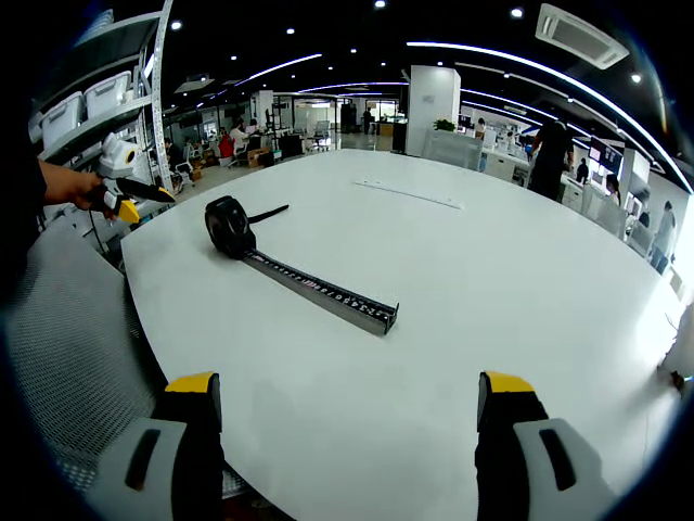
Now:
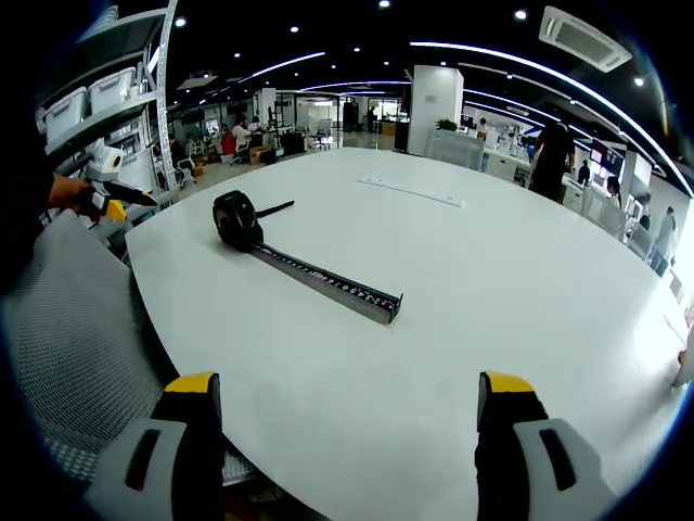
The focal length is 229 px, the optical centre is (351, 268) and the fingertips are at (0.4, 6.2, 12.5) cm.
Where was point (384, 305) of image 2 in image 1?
[379, 316]
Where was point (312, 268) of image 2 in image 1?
[305, 276]
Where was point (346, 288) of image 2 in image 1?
[340, 297]
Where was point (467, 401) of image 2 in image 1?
[467, 403]
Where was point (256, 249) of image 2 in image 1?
[248, 256]
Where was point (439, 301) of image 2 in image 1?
[437, 308]
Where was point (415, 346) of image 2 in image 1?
[412, 357]
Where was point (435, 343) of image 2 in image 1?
[432, 353]
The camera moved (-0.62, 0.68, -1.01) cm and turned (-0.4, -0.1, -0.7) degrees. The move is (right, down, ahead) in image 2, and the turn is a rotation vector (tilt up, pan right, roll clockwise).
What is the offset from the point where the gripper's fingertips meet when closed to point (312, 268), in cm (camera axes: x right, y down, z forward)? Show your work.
In image 1: (305, 276)
Lens distortion: small
Without the rotation = (305, 276) rotated by (0.4, 0.1, 0.7) degrees = (305, 274)
Parallax in x = 305 - 312 = -7 px, too small to triangulate
Depth ≈ 28.0 cm
Right of the camera = (x - centre x) · depth / focal length = (312 - 351) · 28.0 / 229 = -4.8 cm
Down from the camera = (y - centre y) · depth / focal length = (268 - 268) · 28.0 / 229 = 0.0 cm
From the fingertips = (right, down, depth) - fingertips = (-4.8, 0.0, 28.0) - (0.4, 6.2, 12.5) = (-5.2, -6.2, 15.5) cm
Between the fingers? no
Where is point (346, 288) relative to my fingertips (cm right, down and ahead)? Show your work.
In image 1: (340, 297)
Lens distortion: small
Without the rotation = (340, 297) rotated by (0.4, 0.1, 0.7) degrees = (340, 295)
Parallax in y = 295 - 288 = 7 px, too small to triangulate
Depth ≈ 25.1 cm
Right of the camera = (x - centre x) · depth / focal length = (346 - 351) · 25.1 / 229 = -0.5 cm
Down from the camera = (y - centre y) · depth / focal length = (288 - 268) · 25.1 / 229 = 2.2 cm
From the fingertips = (right, down, depth) - fingertips = (-0.5, 2.2, 25.1) - (0.4, 6.2, 12.5) = (-0.9, -4.0, 12.6) cm
Between the fingers? no
